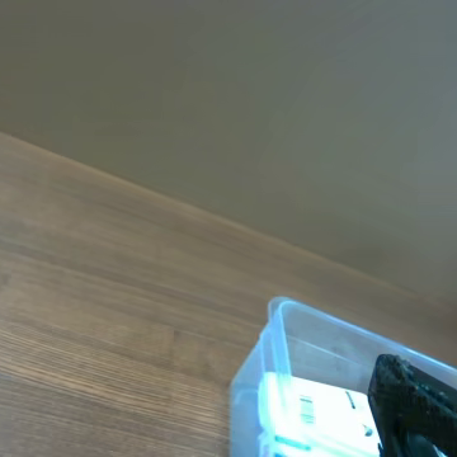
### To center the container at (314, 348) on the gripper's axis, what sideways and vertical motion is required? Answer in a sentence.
Move the gripper 4.5 in to the right and 6.4 in down.

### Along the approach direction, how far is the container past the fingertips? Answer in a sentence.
For the fingertips to be even with the container, the arm must advance 7.4 in.

